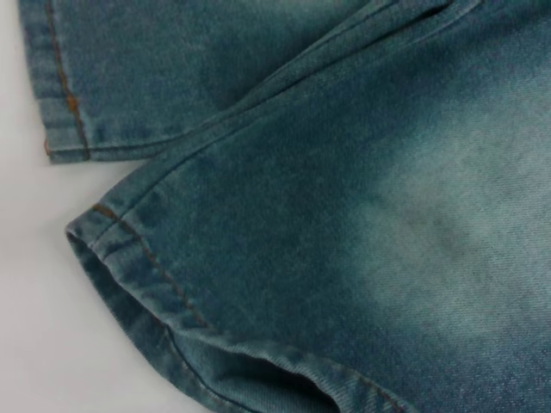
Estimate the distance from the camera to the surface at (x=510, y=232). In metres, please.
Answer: 0.222 meters
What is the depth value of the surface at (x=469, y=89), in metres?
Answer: 0.227 meters
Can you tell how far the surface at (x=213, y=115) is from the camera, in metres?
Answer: 0.229 meters
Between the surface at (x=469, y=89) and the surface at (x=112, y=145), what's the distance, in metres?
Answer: 0.156 meters
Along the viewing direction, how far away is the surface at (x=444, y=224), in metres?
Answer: 0.223 meters
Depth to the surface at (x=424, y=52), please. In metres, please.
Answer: 0.224 meters
